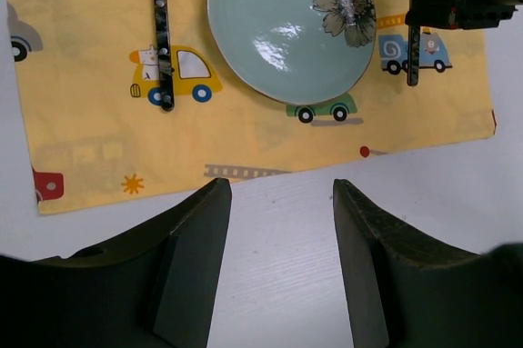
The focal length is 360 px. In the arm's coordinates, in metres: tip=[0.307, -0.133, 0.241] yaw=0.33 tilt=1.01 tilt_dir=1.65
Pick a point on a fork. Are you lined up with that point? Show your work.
Fork: pixel (161, 24)
Spot straight below the gripper: (206, 178)
Offset right in the picture ≈ -0.046 m
Offset up in the picture ≈ 0.151 m
Picture right, in the arm's axes = (cos(yaw), sin(yaw)) = (cos(0.33), sin(0.33)) = (0.946, 0.324)
Picture up, in the arm's axes = (-sin(yaw), cos(yaw)) = (-0.324, 0.946)
Move = offset right × picture right + offset up × picture up = -0.046 × (0.946, 0.324) + 0.151 × (-0.324, 0.946) = (-0.092, 0.128) m
Target = tip + move = (0.307, -0.133) + (-0.092, 0.128) = (0.215, -0.005) m
Distance to move = √((-0.092)² + 0.128²) = 0.158 m
Lined up (within 0.02 m)? 0.158 ≥ 0.02, so no
